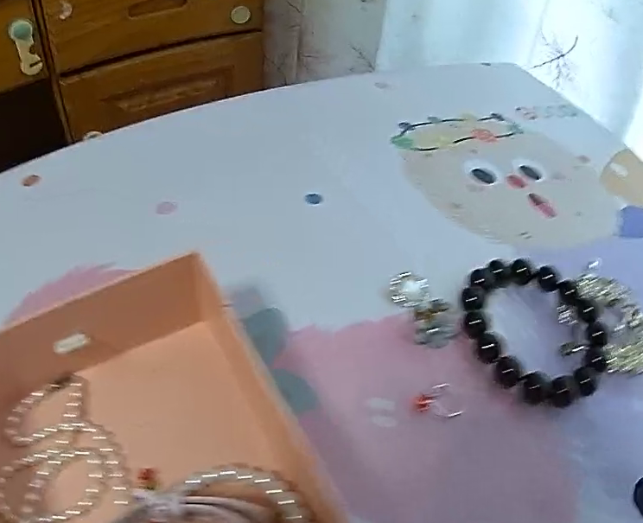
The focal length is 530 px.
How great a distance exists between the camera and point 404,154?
0.381 m

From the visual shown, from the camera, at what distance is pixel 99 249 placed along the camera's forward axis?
0.294m

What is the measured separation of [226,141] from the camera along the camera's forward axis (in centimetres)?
37.5

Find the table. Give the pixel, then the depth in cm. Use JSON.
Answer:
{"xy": [474, 162], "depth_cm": 38.7}

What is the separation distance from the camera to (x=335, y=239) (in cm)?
31.0

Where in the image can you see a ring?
(439, 405)

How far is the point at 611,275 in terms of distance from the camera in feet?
1.048

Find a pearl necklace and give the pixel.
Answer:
(57, 455)

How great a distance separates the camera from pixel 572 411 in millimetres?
243

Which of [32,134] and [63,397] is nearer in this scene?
[63,397]

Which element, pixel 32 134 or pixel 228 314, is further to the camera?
pixel 32 134

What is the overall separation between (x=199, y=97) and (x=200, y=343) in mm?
710

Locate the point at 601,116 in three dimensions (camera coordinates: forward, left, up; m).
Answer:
(0.479, -0.280, 0.164)

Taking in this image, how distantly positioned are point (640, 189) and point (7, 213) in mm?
492

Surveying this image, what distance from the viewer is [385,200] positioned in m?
0.340

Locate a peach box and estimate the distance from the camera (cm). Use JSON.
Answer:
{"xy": [232, 327], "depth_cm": 20.6}

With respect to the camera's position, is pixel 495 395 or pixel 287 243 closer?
pixel 495 395

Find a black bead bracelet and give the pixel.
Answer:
(533, 339)

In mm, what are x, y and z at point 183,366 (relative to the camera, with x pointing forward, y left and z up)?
(240, 65, -48)

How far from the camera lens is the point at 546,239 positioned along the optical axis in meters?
0.335

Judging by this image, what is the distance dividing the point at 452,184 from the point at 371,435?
201 mm

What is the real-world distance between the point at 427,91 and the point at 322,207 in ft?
0.669
